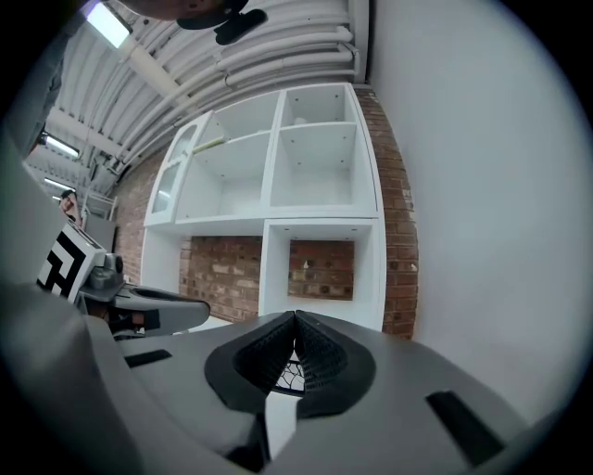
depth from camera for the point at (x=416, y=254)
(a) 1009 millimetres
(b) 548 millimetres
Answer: (b)
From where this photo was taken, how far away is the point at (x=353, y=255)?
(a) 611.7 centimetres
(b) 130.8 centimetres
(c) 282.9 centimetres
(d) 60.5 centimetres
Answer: (d)
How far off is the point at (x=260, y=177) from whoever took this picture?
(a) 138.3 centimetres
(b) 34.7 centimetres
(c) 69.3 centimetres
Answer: (c)
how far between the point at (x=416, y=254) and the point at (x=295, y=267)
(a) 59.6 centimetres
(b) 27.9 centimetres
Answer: (a)
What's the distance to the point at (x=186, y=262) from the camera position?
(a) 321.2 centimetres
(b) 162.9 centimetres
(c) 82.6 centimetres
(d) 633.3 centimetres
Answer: (c)
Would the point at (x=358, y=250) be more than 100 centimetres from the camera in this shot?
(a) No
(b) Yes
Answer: (a)
